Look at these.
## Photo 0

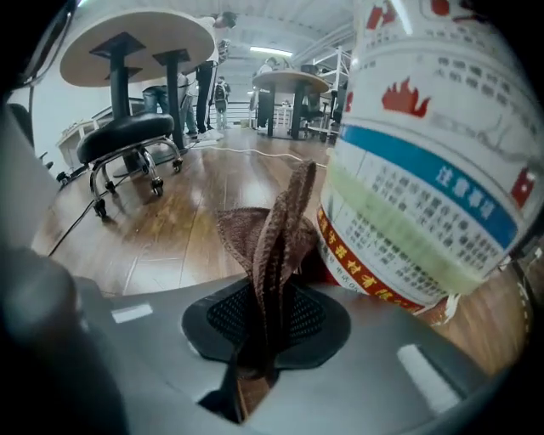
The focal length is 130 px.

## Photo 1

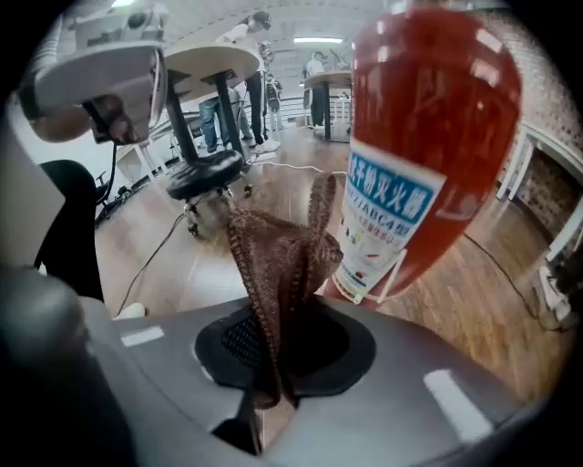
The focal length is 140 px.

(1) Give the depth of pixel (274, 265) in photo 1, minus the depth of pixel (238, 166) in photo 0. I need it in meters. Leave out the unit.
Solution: -0.40
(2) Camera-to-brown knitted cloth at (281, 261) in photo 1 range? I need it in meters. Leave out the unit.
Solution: 0.07
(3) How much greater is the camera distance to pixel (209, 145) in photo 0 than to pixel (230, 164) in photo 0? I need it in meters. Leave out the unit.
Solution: 0.31
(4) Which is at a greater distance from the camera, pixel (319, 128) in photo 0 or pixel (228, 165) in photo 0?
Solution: pixel (319, 128) in photo 0
